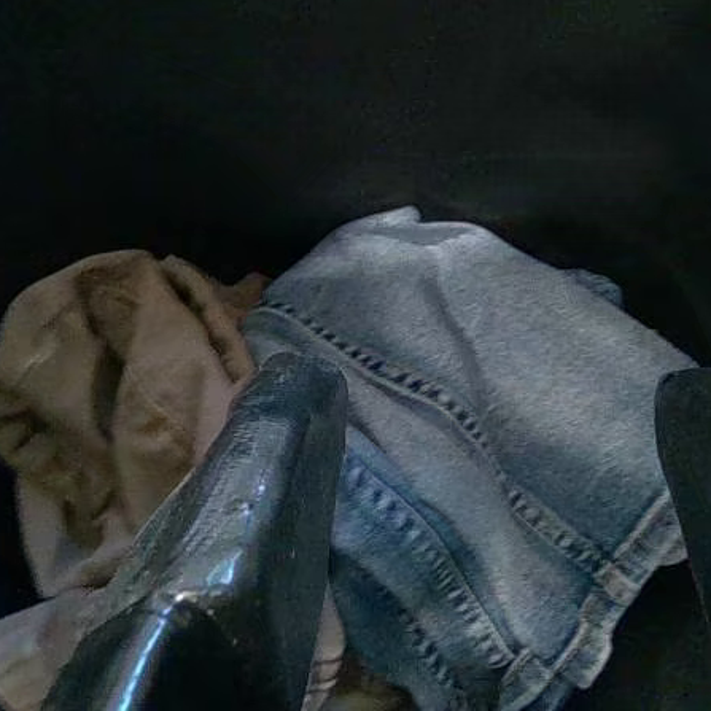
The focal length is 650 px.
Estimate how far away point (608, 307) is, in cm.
28.2
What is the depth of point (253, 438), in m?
0.070
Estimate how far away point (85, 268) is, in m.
0.218
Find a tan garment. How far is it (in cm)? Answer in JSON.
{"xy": [113, 372], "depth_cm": 22.2}
